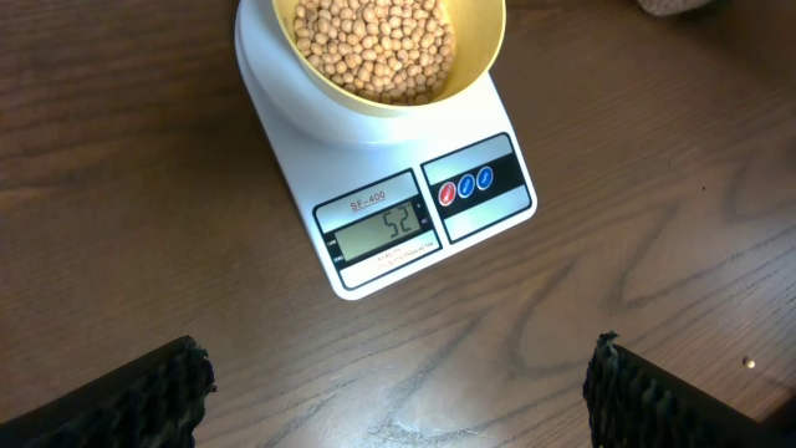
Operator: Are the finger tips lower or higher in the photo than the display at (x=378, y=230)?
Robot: The finger tips are lower in the photo.
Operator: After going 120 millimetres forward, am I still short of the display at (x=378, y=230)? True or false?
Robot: true
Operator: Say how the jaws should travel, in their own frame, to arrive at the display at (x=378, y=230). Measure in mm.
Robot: Move 14 millimetres left, 41 millimetres down and 151 millimetres forward.
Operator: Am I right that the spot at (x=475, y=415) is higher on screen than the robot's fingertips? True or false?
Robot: False.
